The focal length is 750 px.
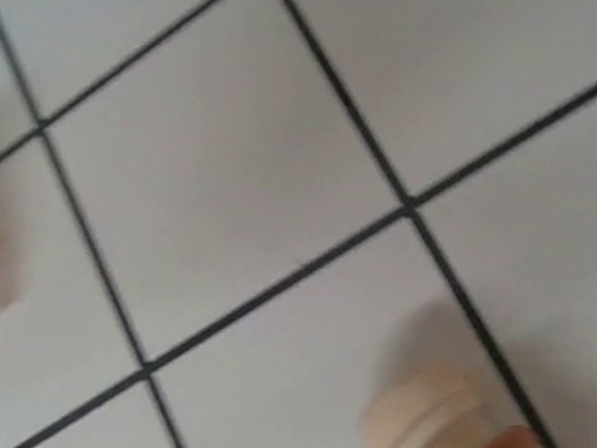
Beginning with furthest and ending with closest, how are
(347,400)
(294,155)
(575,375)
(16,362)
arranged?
(16,362) → (294,155) → (347,400) → (575,375)

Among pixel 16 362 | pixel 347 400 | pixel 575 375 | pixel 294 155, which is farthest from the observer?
pixel 16 362

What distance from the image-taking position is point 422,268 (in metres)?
0.215

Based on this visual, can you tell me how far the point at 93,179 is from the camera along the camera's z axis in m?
0.264

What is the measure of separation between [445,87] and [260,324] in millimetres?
91

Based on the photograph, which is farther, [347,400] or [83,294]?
[83,294]

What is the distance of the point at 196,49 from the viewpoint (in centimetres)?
25.9

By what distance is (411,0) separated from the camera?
23.4cm

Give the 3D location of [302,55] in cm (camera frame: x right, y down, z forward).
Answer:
(0.1, -5.4, 24.4)

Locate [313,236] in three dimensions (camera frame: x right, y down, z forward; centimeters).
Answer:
(0.5, 0.4, 22.9)

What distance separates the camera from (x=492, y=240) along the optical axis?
209 mm

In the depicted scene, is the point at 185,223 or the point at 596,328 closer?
the point at 596,328

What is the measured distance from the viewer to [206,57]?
25.7cm

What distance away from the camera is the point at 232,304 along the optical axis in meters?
0.234

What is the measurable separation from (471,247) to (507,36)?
63 mm

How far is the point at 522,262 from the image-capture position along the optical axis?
0.205 metres

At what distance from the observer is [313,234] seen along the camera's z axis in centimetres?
22.9

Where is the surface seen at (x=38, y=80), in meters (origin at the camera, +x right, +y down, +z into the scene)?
(-0.095, -0.052, 0.282)

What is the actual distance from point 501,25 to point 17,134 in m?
0.175

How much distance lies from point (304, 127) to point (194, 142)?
0.039 meters

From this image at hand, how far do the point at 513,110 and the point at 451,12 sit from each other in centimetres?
3.7

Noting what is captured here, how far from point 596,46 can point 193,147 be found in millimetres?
128

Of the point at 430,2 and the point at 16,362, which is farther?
the point at 16,362
